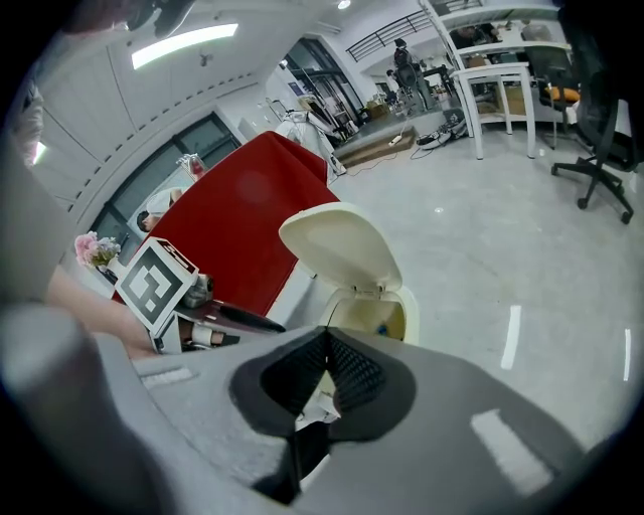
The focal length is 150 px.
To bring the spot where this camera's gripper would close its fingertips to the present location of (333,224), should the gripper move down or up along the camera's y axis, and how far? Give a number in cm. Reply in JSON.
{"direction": "up", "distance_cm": 9.1}

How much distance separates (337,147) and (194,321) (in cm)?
399.6

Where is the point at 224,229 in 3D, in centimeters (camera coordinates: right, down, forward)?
(-19.1, -4.6, 25.7)

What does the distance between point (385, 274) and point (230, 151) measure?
11.964 ft

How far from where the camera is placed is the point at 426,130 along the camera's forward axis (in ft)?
5.71

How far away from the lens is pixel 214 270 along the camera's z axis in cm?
25.2

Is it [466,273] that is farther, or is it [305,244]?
[466,273]

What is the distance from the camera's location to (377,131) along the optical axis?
2.33 metres

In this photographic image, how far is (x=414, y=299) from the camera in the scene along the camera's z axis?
10.68 inches

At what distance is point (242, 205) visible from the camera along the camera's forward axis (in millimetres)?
271

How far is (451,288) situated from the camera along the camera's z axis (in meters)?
0.55

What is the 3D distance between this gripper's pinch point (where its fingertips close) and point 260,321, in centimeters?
12.9

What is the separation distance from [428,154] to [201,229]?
2.12 m

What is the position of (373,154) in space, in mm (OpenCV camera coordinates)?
(765, -1588, 2114)

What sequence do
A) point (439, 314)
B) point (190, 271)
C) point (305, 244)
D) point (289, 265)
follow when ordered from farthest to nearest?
point (439, 314) → point (289, 265) → point (305, 244) → point (190, 271)

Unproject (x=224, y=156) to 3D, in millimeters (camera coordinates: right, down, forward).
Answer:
(-1992, -1937, 2387)

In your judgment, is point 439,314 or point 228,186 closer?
point 228,186

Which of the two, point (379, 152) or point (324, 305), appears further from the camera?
point (379, 152)

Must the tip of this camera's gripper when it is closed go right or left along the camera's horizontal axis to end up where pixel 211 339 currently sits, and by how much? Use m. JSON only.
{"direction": "left", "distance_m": 0.113}

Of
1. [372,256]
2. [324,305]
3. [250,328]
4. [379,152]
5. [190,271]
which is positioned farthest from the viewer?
[379,152]

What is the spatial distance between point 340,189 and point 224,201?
6.507 ft

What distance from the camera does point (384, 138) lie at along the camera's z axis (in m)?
2.09

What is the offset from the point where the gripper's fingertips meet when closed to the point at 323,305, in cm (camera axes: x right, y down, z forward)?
(-0.6, 26.3, 80.8)

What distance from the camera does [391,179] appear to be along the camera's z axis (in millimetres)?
1448

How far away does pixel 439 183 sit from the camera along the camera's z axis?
1.00m

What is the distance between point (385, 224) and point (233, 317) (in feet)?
3.58

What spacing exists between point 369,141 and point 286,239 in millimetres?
2993
